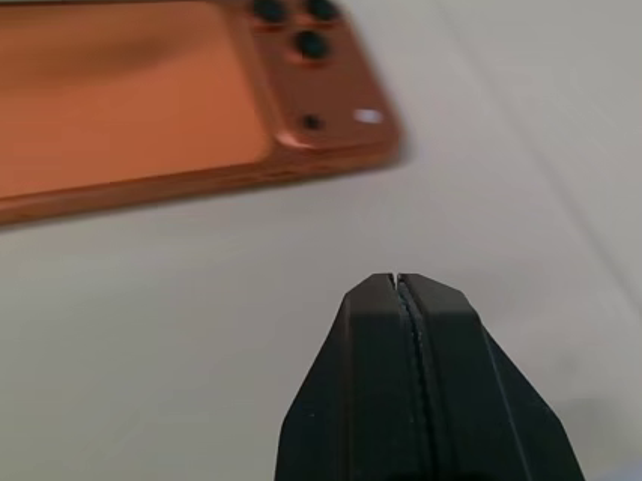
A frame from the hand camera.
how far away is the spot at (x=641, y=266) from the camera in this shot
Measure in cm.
around 21.9 centimeters
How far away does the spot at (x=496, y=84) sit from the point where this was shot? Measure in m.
around 0.255 meters
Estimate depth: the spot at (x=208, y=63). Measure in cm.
around 20.6 centimeters
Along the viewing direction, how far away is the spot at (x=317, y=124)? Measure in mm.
around 205 millimeters
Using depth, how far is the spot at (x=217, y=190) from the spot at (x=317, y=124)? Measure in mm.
around 41 millimeters
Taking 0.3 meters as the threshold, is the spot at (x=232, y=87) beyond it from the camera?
nope
